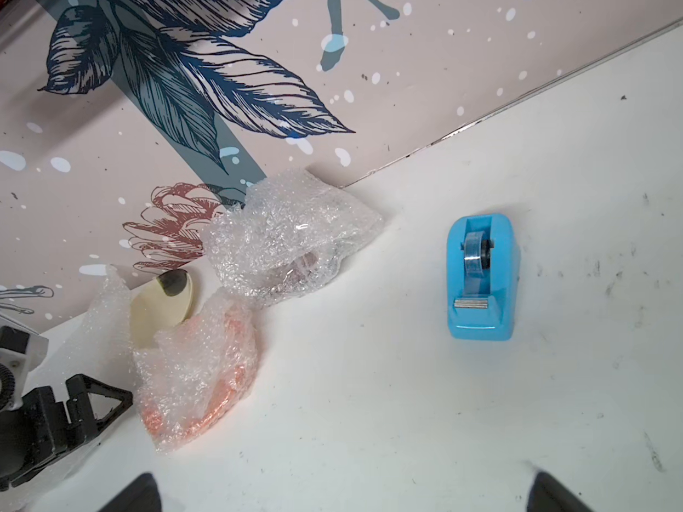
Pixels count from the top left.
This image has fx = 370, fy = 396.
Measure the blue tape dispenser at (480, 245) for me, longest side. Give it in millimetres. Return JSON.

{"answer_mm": 104}

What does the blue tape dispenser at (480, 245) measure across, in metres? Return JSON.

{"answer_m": 0.057}

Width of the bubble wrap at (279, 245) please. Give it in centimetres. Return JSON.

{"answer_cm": 17.1}

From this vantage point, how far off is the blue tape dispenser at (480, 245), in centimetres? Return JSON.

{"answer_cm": 30.8}

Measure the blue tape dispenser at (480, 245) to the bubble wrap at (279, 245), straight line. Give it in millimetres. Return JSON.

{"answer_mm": 213}

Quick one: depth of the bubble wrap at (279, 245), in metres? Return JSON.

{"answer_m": 0.412}

